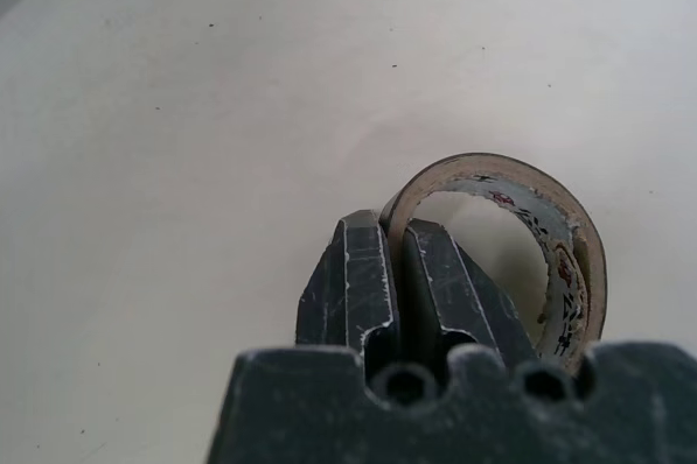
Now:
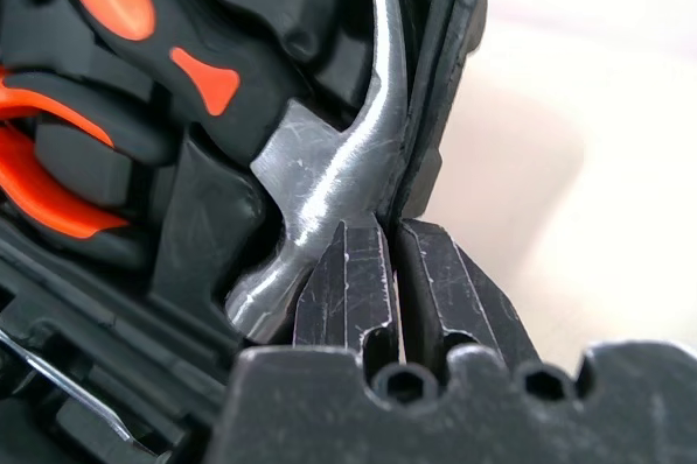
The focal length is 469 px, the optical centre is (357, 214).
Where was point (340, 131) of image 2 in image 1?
out of view
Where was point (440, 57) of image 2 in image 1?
out of view
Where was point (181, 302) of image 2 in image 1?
out of view
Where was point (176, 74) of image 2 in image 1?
out of view
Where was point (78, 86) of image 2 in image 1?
out of view
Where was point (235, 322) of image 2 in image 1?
out of view
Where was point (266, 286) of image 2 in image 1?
out of view
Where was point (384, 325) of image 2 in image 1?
on the gripper
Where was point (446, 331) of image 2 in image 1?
on the gripper
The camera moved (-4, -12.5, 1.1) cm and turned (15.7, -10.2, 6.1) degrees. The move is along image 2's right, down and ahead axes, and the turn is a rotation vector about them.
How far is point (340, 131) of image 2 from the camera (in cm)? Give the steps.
Match in image 1: out of view, so can't triangulate
Depth ≈ 8.7 cm
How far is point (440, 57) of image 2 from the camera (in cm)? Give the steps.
Match in image 1: out of view, so can't triangulate
Depth ≈ 8.1 cm
